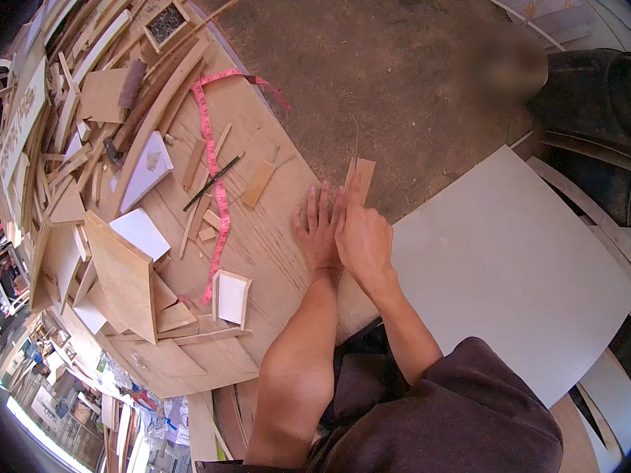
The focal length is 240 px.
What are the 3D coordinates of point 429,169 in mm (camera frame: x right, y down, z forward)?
(578, -338, 1101)

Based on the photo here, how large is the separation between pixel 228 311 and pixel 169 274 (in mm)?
170

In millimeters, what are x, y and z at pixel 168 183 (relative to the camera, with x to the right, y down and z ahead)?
(-305, -106, 425)

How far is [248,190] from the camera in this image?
435mm

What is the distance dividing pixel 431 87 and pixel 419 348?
3.922ft

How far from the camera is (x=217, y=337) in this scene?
55.3 cm

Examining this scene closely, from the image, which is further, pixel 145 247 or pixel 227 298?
pixel 227 298

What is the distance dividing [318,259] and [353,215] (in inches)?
5.61

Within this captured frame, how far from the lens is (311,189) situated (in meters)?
0.426

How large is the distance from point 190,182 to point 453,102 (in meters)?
1.231

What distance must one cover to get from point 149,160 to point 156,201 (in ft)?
0.323

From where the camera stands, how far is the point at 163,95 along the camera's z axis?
0.319 m

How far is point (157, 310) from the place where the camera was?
50.7cm

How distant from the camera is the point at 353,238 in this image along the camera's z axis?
318mm

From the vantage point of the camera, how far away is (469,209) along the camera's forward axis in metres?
1.040

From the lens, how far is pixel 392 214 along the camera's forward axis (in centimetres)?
117.2

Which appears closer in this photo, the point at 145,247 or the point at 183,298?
the point at 145,247

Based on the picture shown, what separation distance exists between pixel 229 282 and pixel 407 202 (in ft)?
3.168

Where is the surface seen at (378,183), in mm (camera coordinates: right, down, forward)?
(308, -257, 1133)

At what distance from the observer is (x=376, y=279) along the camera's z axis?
0.301 metres
